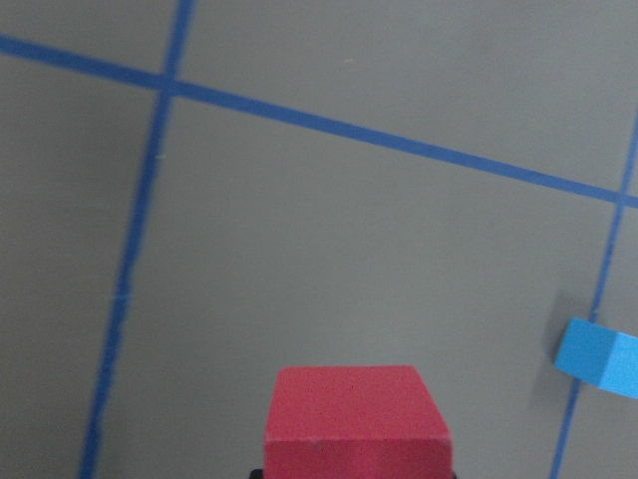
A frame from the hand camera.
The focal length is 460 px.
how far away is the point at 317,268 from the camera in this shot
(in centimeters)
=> 33.8 cm
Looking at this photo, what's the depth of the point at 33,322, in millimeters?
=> 289 mm
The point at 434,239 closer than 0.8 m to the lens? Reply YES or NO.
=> YES
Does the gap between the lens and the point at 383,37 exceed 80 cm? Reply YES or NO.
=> NO
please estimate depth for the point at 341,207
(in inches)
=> 13.4 in
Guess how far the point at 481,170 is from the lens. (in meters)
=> 0.369 m
